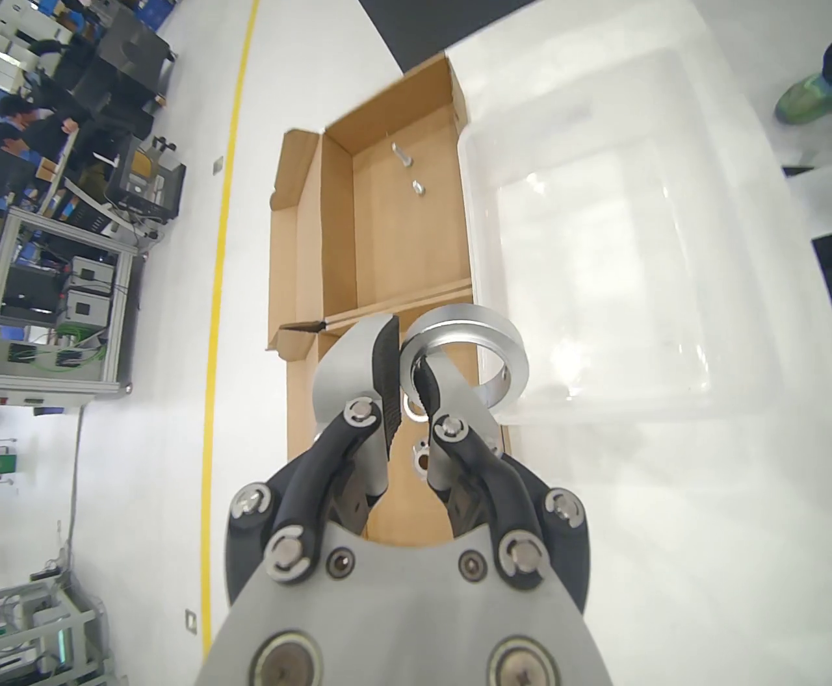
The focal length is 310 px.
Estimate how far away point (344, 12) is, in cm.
180.4
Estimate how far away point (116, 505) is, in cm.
228.7
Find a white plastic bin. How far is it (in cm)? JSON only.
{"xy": [605, 236], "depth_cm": 32.2}
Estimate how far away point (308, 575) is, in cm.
5.7
